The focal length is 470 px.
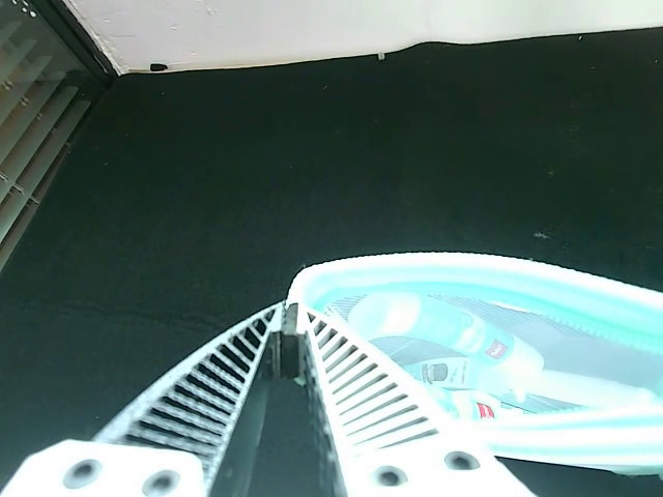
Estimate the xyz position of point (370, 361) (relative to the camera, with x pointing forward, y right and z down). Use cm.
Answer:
(11.0, 0.9, 2.7)

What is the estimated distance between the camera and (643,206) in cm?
35.2

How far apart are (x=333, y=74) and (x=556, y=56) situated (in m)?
0.218

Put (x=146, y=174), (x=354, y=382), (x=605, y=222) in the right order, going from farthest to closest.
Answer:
(x=146, y=174) > (x=605, y=222) > (x=354, y=382)

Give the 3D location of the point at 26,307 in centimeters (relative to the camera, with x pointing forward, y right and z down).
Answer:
(44.4, -28.9, 5.6)

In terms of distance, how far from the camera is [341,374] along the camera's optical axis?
0.351 ft

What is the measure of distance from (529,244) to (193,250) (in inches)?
11.42

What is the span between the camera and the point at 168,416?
0.090 metres

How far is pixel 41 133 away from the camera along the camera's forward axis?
22.00 inches

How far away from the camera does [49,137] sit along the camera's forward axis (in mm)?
564

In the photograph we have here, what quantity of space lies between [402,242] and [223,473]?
0.316 meters

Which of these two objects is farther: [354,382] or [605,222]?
[605,222]

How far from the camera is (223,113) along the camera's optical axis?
0.512 metres

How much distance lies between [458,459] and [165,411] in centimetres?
5.5

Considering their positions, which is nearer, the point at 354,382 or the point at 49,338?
the point at 354,382

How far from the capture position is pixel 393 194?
1.350 ft

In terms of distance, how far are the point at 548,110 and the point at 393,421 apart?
399 mm

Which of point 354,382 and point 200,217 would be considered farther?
point 200,217

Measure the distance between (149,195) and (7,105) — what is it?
0.753 ft

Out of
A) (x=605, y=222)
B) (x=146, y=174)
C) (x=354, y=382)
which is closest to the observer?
(x=354, y=382)

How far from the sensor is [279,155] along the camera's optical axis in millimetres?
465

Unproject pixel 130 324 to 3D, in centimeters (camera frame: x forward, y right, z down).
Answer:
(41.3, -17.7, 6.7)

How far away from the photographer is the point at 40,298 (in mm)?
445
